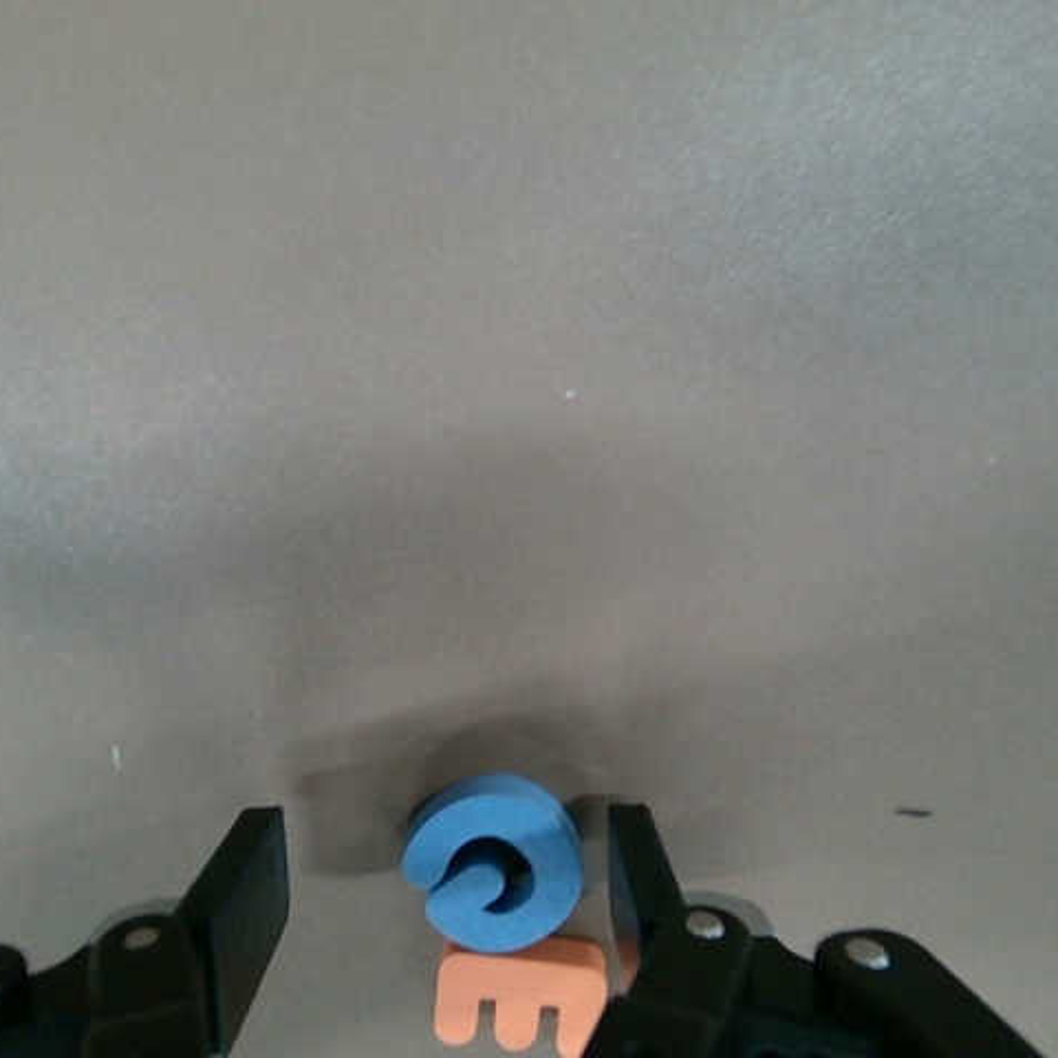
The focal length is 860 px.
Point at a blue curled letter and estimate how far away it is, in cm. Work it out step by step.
Location: (492, 843)
Edges: (456, 786), (537, 940)
Size in the image = √((537 - 456)² + (940 - 786)²) = 174 px
Real size ≈ 3.3 cm
Depth = focal length · real size / size in the image = 860 · 3.3 / 174 = 16.3 cm
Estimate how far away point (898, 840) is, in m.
0.157
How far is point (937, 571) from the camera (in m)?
0.147
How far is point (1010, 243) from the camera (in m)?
0.136
